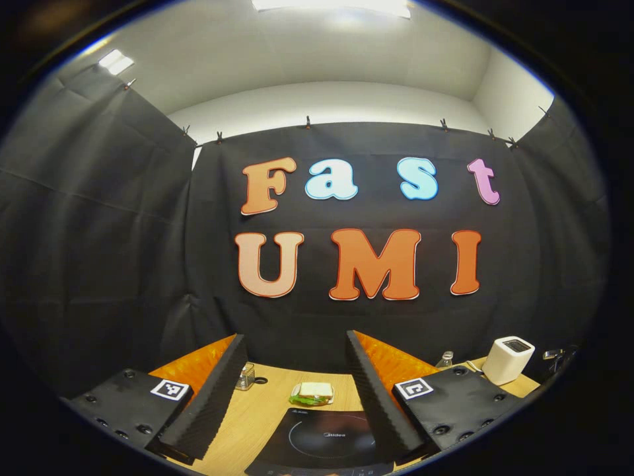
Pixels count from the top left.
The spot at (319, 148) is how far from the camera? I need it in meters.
Roughly 0.847 m.
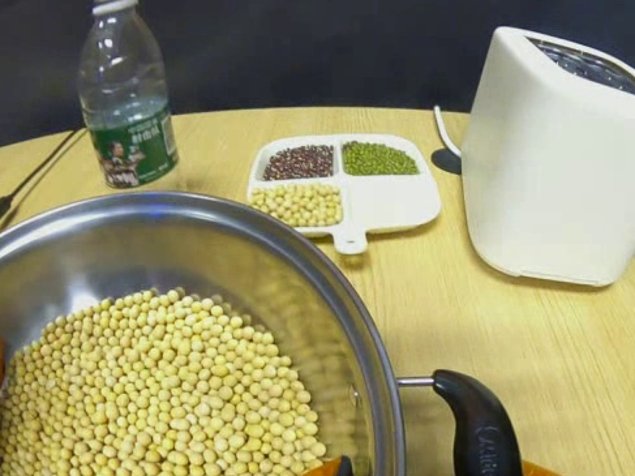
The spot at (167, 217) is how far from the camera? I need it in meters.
Roughly 0.214 m.
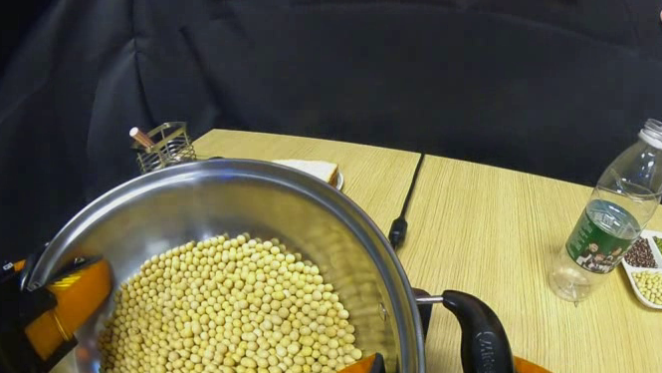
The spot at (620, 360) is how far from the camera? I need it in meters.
Roughly 0.163 m.
